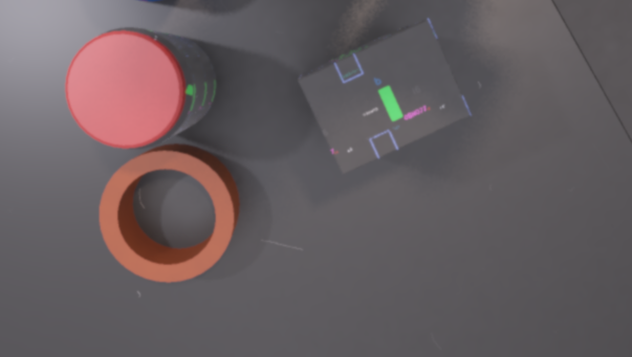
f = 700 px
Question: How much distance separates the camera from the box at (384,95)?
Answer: 42.1 cm.

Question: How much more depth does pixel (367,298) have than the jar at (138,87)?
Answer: 17.5 cm.

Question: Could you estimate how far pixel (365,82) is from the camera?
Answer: 41.9 cm.

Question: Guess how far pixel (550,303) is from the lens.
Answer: 60.9 cm.

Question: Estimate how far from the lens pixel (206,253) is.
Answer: 54.8 cm.

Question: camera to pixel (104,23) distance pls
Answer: 56.5 cm.

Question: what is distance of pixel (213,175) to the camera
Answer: 53.8 cm.

